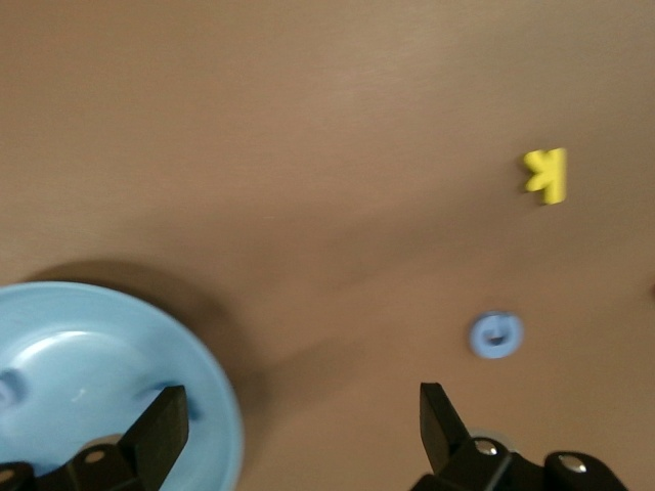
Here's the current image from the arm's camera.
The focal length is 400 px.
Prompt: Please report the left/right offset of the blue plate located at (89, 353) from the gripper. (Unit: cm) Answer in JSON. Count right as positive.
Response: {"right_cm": -13.9}

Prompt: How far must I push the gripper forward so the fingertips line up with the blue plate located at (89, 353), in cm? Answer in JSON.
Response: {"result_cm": 8.2}

